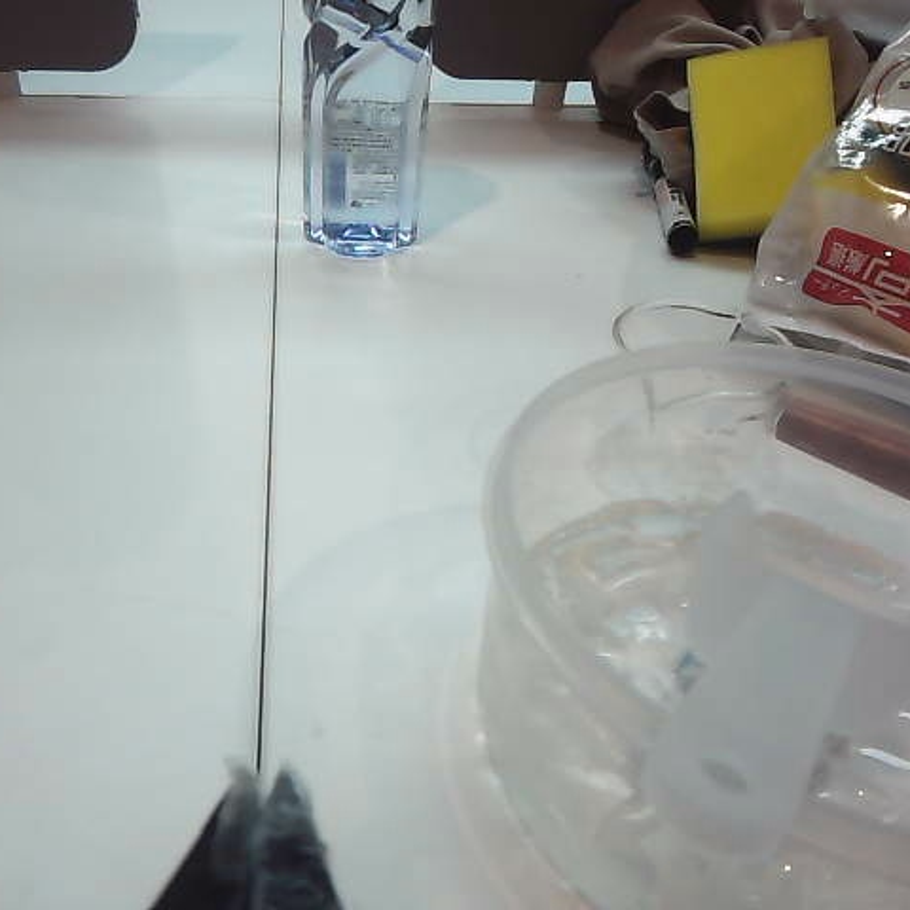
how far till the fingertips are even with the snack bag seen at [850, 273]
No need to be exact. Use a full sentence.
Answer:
The gripper's remaining advance to be level with the snack bag seen at [850, 273] is 0.27 metres.
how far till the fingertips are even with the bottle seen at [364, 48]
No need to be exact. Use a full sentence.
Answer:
The gripper's remaining advance to be level with the bottle seen at [364, 48] is 0.36 metres.
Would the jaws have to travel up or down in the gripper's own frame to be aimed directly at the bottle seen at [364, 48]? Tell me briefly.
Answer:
The gripper should go up.
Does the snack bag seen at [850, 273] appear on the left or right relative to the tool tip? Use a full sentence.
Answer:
To reach the snack bag seen at [850, 273], the hand has to go right.
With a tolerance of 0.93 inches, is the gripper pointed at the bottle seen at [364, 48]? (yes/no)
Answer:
No
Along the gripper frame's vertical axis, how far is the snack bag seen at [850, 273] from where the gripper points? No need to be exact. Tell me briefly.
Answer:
Go 0.04 metres down.
